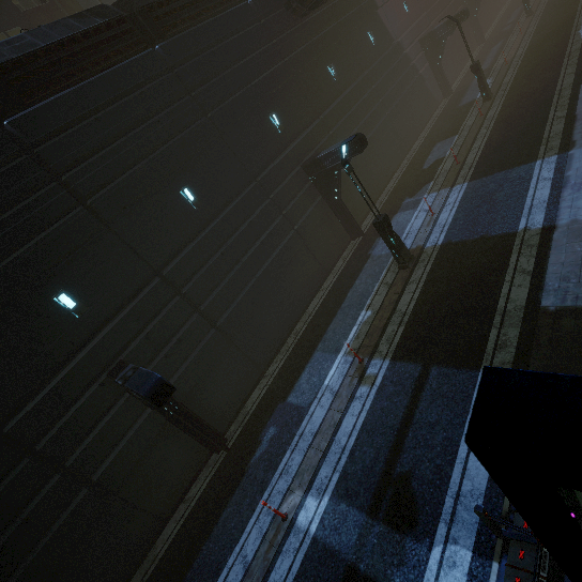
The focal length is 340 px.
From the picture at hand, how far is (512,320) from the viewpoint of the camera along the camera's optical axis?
29.8ft

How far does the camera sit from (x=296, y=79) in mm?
17101

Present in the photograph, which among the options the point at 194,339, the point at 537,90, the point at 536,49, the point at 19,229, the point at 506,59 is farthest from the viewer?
the point at 506,59

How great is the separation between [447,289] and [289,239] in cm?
744

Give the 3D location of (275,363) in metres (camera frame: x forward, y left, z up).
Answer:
(14.91, 0.62, -3.05)

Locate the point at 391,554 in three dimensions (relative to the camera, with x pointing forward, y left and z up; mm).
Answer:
(7229, -2087, -5415)

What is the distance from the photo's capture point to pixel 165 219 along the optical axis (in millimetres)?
12691

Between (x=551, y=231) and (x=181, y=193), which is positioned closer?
(x=551, y=231)

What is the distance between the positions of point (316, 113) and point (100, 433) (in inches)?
671

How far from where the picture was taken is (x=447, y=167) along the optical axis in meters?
17.9

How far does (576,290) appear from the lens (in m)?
8.51

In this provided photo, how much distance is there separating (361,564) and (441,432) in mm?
3288

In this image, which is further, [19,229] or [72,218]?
[72,218]

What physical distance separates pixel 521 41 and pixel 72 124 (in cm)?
3267

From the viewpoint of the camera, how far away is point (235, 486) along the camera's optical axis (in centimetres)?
1135

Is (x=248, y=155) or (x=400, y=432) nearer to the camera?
(x=400, y=432)

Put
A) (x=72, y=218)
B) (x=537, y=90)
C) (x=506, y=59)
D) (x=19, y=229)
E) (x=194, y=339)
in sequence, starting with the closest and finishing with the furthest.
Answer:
(x=19, y=229)
(x=72, y=218)
(x=194, y=339)
(x=537, y=90)
(x=506, y=59)

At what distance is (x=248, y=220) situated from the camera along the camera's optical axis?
14.7m

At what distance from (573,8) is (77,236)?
3612 cm

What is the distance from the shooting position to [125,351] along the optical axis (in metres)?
11.6

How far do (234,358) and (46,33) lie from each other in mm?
12834

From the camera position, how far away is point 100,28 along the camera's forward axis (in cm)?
1195

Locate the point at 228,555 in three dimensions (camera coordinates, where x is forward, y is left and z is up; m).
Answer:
(9.74, 1.66, -7.13)
